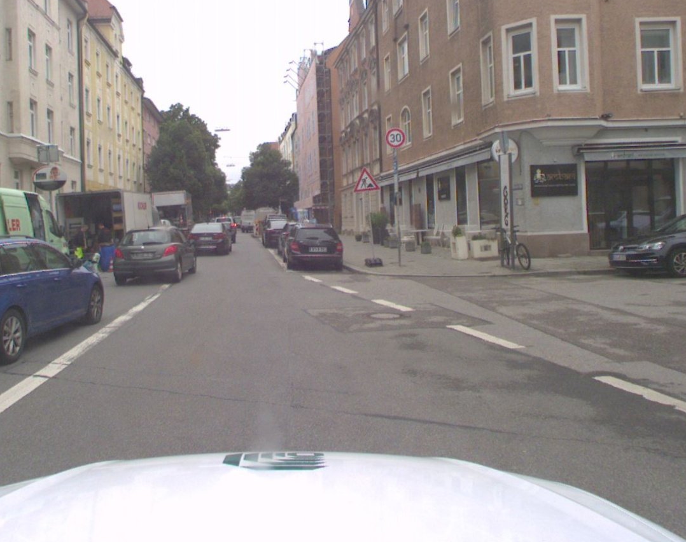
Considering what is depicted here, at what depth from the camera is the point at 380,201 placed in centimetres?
3791

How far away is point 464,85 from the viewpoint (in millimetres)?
22605

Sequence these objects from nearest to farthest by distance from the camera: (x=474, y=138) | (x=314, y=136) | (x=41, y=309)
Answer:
1. (x=41, y=309)
2. (x=474, y=138)
3. (x=314, y=136)

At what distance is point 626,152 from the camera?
18.6m

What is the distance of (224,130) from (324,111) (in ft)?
36.7

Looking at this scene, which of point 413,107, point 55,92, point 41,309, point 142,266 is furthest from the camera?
point 55,92

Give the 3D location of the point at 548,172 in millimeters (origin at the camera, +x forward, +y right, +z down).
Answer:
(18511, 5758, -2893)

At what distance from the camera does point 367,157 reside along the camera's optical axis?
40.7m

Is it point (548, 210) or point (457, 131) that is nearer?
point (548, 210)

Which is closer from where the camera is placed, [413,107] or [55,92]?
[413,107]

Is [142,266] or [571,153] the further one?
[571,153]

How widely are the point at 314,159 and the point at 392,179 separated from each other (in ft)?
83.3

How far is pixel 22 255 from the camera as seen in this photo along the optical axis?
748 cm

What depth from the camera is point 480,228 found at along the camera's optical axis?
2221 cm

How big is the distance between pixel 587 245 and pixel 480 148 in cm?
485

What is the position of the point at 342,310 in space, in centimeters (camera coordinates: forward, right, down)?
(1021, -7, 61)

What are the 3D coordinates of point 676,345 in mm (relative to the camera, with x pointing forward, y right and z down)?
(7493, 3622, 776)

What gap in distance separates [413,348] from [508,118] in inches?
516

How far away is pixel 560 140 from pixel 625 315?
10.3 metres

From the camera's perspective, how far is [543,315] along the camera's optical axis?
31.9 ft

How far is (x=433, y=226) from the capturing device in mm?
30226

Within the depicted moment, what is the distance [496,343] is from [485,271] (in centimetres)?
894

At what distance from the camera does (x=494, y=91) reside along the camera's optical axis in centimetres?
1893
